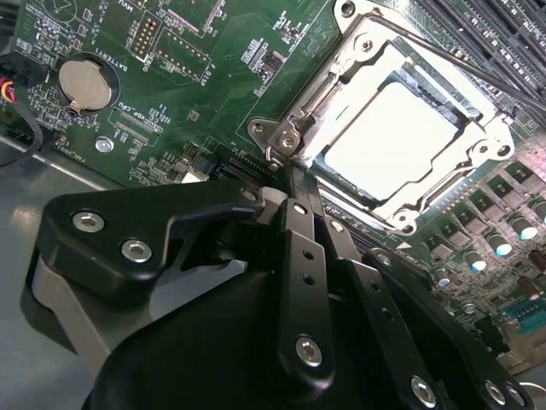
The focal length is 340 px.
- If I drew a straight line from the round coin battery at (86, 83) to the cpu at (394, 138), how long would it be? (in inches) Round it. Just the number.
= 5
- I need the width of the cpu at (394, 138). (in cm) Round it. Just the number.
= 4
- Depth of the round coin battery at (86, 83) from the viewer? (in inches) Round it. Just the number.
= 5
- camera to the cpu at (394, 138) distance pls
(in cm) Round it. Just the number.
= 14
